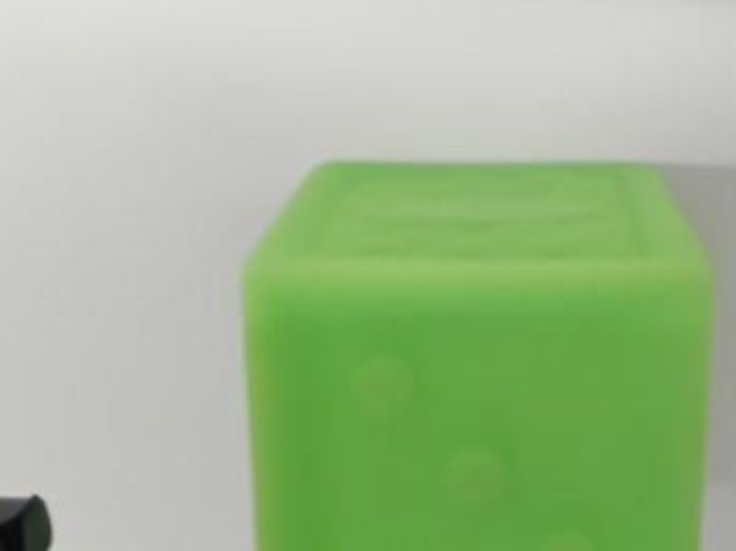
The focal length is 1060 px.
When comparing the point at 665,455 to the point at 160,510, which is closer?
the point at 665,455

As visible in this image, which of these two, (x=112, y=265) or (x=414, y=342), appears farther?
(x=112, y=265)

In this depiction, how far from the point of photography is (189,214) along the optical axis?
6.79 inches

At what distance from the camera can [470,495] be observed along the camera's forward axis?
4.82 inches

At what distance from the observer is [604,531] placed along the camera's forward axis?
0.400 ft

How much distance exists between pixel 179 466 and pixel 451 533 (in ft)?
0.245

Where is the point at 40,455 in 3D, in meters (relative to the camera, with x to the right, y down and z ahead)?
(-0.054, 0.030, 0.189)

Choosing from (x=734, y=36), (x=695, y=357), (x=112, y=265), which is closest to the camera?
(x=695, y=357)

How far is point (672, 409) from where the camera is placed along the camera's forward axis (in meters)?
0.116

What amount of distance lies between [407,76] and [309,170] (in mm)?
21

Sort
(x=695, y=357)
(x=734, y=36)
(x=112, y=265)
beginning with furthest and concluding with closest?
(x=112, y=265)
(x=734, y=36)
(x=695, y=357)

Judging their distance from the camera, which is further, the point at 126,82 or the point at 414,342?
the point at 126,82

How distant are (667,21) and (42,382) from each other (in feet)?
0.382

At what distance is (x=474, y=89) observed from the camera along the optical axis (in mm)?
161

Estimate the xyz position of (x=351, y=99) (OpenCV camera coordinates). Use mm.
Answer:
(-3, -27, 164)

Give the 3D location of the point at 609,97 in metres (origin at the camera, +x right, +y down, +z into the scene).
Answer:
(0.037, -0.027, 0.159)

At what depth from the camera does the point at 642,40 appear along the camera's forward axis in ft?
0.510

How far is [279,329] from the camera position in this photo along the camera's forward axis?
11.7 centimetres

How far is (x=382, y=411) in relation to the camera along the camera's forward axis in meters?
0.120

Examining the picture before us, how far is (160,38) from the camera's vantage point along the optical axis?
0.164 m

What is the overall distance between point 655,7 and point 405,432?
0.077 meters

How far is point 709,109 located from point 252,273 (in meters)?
0.079

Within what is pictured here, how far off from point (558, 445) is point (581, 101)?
0.204 ft
